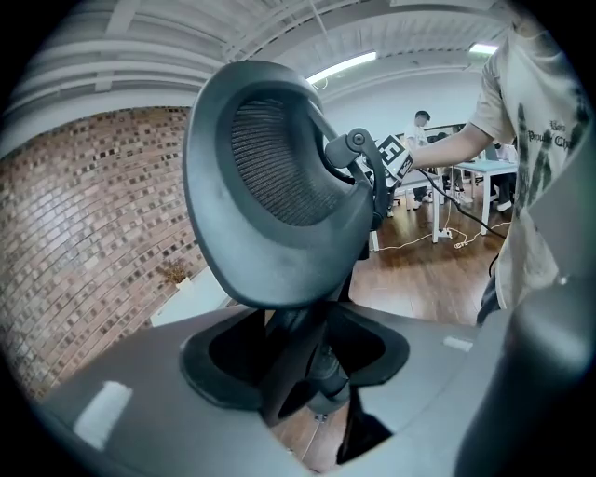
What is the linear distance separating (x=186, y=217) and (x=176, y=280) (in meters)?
0.545

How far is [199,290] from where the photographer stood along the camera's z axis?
0.783 meters

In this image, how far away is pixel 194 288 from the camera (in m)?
0.820

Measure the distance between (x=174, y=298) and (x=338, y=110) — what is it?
387.7 cm

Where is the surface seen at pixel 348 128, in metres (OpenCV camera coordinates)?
(1.078, -2.302, 2.452)

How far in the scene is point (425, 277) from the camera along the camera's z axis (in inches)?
38.23

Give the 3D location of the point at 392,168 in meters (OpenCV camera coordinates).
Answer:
(0.198, -0.143, 0.245)

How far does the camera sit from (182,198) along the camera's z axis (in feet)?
3.195

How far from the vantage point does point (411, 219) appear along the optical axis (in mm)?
1832

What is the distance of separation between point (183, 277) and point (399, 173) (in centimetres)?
118.5

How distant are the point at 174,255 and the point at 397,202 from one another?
3498mm

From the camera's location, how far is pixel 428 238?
1335 mm

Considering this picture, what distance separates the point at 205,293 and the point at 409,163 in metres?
1.084

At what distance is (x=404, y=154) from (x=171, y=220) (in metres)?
1.379

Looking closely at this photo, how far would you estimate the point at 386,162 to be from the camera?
253 mm

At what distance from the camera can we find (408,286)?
3.239 ft

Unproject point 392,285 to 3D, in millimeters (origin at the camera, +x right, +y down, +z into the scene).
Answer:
(843, 441, 1077)

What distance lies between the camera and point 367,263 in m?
1.469
